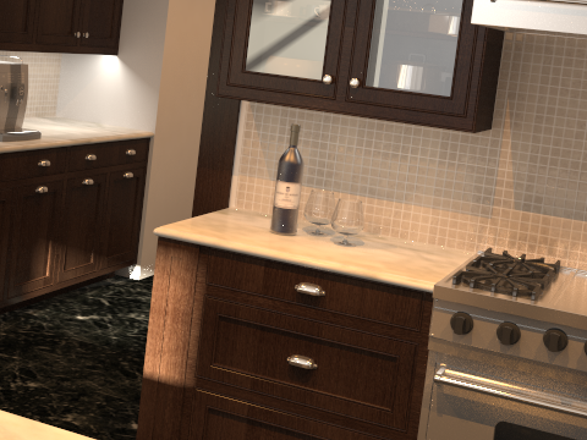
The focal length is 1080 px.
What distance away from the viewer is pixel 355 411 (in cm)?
340

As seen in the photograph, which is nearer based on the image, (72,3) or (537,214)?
(537,214)

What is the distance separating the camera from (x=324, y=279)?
3387mm

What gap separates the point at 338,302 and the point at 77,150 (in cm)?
268

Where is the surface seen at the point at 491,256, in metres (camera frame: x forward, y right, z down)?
(3.67, 0.64, 0.11)

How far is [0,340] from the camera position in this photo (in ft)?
16.6

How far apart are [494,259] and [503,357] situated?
1.62 feet

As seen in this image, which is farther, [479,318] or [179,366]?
[179,366]

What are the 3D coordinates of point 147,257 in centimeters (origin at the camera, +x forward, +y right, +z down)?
(662, -90, 23)

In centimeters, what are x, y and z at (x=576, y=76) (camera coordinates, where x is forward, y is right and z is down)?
(364, 93, -48)

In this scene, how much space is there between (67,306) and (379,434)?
2.82 meters

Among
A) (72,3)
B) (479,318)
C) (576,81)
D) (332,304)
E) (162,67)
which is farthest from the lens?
(162,67)

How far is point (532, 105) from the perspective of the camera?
370 centimetres

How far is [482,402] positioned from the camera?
3.25 metres

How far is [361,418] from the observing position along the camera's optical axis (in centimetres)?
340

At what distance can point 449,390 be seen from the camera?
3277 mm

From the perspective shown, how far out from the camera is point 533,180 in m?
3.73

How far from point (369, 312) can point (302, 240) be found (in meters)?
0.41

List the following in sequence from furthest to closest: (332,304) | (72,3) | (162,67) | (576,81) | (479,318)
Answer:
1. (162,67)
2. (72,3)
3. (576,81)
4. (332,304)
5. (479,318)

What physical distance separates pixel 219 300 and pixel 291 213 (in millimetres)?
393

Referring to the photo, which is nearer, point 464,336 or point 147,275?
point 464,336

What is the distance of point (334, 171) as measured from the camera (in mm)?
3968

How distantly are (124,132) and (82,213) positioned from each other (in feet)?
2.00
